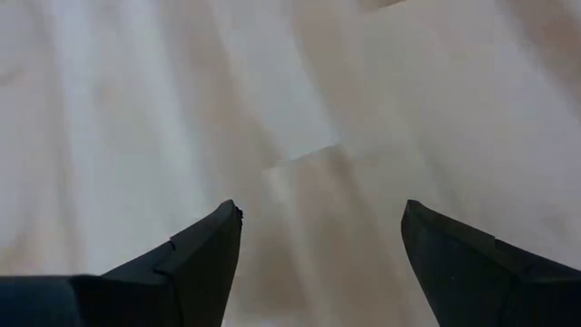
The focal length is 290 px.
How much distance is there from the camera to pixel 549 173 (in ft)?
0.52

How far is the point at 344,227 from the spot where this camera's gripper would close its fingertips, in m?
0.05

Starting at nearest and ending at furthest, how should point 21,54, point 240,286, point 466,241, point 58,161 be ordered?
point 466,241 < point 240,286 < point 58,161 < point 21,54

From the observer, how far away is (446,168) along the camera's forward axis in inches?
6.35

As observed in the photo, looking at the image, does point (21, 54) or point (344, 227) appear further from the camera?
point (21, 54)

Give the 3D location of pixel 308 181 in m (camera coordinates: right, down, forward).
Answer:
(0.008, 0.008, 0.161)

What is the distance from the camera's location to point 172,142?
16.9 centimetres

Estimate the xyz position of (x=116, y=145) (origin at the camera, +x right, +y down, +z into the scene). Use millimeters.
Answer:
(-102, -12, 170)

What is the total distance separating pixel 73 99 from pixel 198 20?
0.09 m

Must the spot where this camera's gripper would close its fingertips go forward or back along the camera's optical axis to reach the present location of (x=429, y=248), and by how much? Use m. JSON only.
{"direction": "back", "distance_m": 0.023}

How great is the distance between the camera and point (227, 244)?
89mm

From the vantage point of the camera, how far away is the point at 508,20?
7.38 inches

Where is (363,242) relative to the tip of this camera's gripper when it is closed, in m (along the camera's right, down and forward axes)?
(0.026, 0.020, 0.042)

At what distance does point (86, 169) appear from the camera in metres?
0.17

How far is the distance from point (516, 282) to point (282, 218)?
4.35 inches

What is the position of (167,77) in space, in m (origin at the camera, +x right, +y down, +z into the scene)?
(-0.078, -0.055, 0.181)

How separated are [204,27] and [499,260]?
19.8cm

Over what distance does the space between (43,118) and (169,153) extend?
0.274 ft

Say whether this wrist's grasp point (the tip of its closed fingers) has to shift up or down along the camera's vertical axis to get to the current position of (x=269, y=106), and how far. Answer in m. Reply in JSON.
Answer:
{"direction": "up", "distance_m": 0.054}

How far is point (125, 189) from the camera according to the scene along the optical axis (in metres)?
0.16

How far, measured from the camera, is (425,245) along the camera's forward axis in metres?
0.09

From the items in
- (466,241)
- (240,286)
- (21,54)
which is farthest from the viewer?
(21,54)

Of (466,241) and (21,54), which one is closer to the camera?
(466,241)

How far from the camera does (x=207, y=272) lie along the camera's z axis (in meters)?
0.07

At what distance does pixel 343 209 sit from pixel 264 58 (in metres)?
0.10

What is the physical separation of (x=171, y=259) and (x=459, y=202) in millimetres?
147

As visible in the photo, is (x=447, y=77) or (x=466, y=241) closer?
(x=466, y=241)
